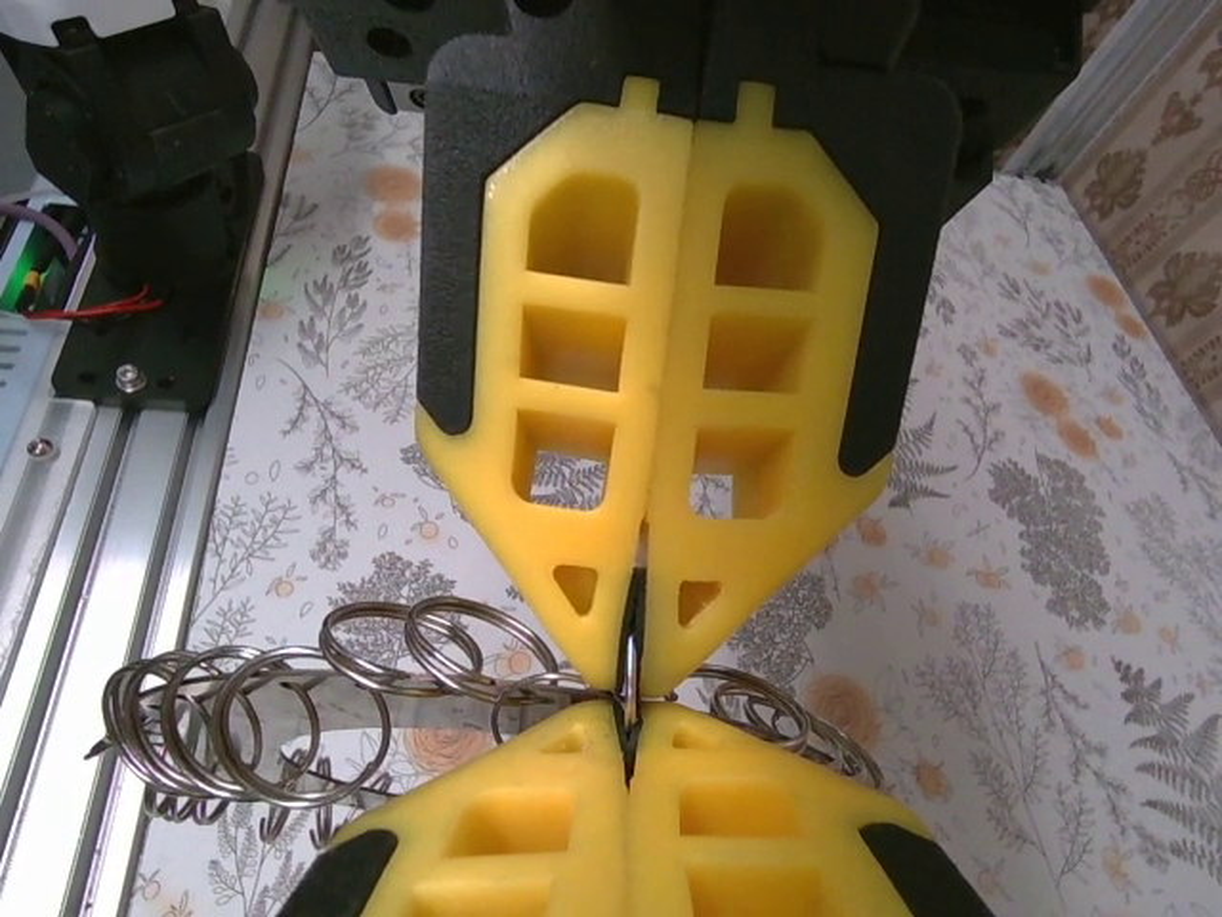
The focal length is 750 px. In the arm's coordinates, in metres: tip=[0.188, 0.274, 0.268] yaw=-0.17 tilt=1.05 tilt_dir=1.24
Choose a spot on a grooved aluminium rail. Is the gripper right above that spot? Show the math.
Grooved aluminium rail: pixel (115, 516)
Where the gripper would land: (452, 893)
Error right in the picture ≈ -0.171 m
Error up in the picture ≈ 0.150 m
Picture right, in the arm's axes = (cos(yaw), sin(yaw)) = (cos(-0.17), sin(-0.17)) = (0.986, -0.169)
Picture up, in the arm's axes = (-sin(yaw), cos(yaw)) = (0.169, 0.986)
Move = error right · picture right + error up · picture up = -0.171 · (0.986, -0.169) + 0.150 · (0.169, 0.986) = (-0.143, 0.177) m
Goal = tip + move = (0.188, 0.274) + (-0.143, 0.177) = (0.045, 0.451) m
Distance to move = √((-0.143)² + 0.177²) = 0.228 m
Lined up (within 0.02 m)? 0.228 ≥ 0.02, so no
